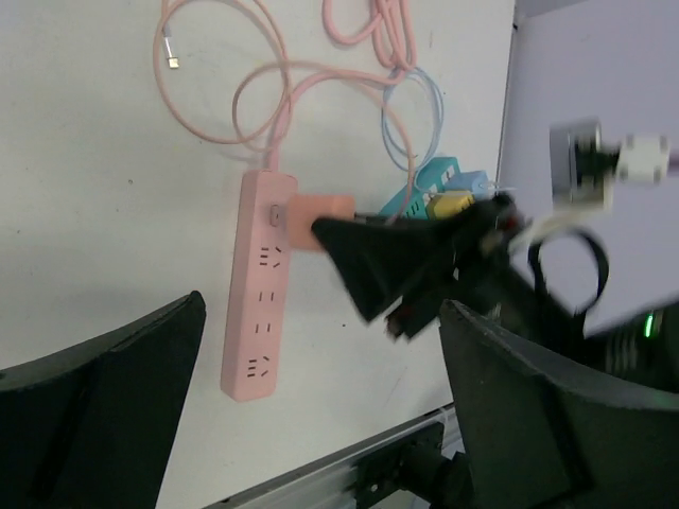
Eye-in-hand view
Laying a cloth over one half of the frame, left or right, which half leaves the yellow plug uncovered?
Left.
Reading the scene right to left like a line of text, which comes first, the pink power strip or the yellow plug?
The yellow plug.
